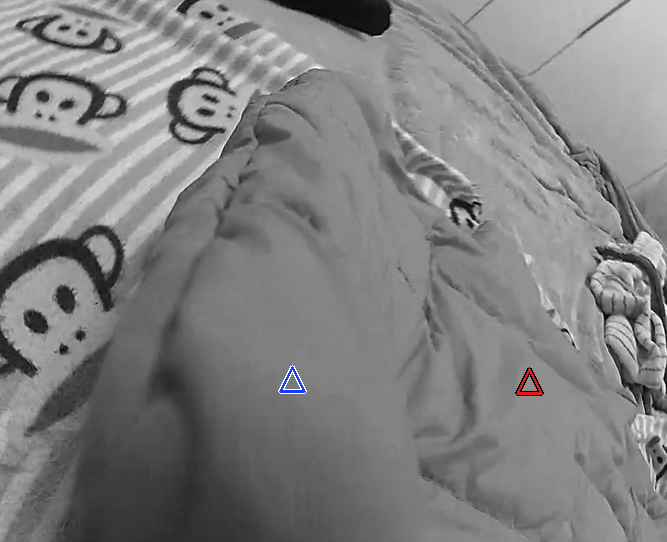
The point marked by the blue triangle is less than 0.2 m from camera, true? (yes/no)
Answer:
Yes.
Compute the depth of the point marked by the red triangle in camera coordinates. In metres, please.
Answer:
Approximately 0.234 m.
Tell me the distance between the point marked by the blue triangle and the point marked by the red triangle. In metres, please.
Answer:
Approximately 0.202 m.
